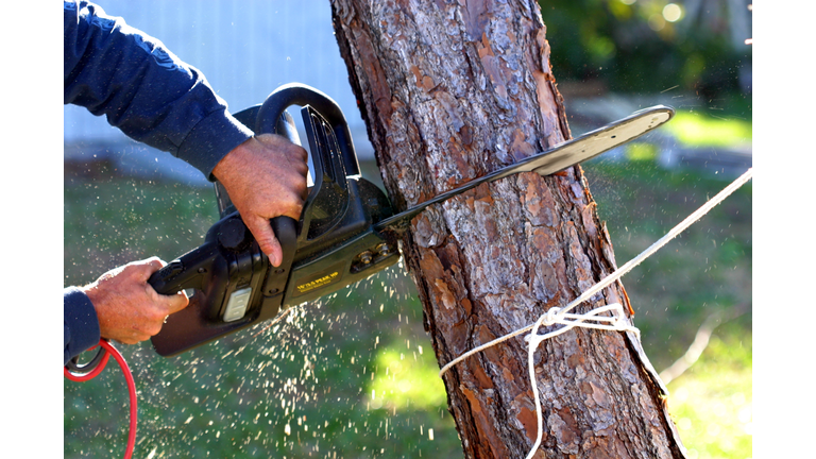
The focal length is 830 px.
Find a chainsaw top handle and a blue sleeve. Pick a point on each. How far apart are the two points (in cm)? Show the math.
Chainsaw top handle: pixel (321, 153), depth ≈ 98.8 cm
Blue sleeve: pixel (79, 323), depth ≈ 103.8 cm
Difference in the image plane ≈ 37.2 cm
Depth difference = 103.8 - 98.8 = 5.0 cm
Distance = √(difference in the image plane² + depth difference²) = √(37.2² + 5.0²) = 37.5 cm
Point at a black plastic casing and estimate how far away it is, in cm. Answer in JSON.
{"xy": [304, 241], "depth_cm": 100.4}
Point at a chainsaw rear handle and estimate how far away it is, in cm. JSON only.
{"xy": [210, 259], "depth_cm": 105.0}
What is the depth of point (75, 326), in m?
1.035
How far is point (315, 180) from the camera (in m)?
1.004
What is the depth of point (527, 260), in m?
0.904
